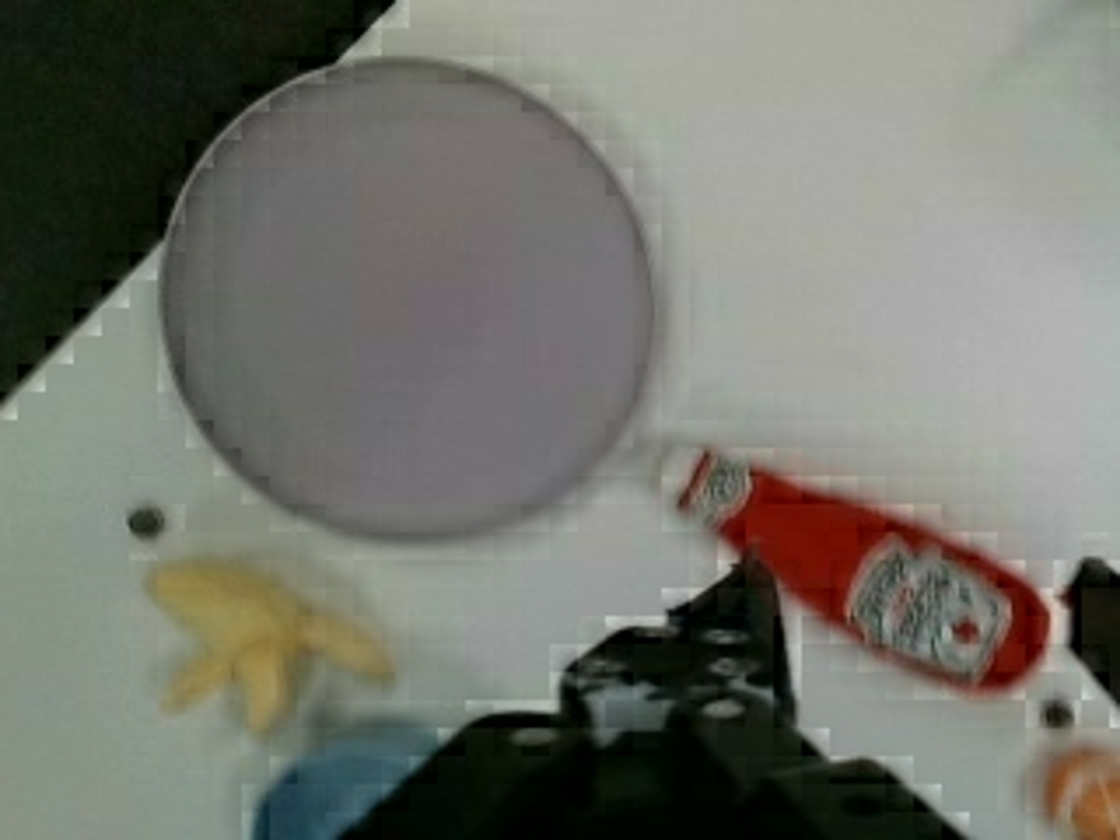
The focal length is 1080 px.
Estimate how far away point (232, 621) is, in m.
0.517
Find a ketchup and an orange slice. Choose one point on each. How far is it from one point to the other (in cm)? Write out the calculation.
Ketchup: at (862, 568), depth ≈ 51.4 cm
Orange slice: at (1093, 792), depth ≈ 53.7 cm
Difference in the image plane ≈ 16.4 cm
Depth difference = 53.7 − 51.4 = 2.3 cm
Straight-line distance = √(difference in the image plane² + depth difference²) = √(16.4² + 2.3²) = 16.6 cm
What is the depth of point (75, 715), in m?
0.523
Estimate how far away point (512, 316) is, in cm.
52.2
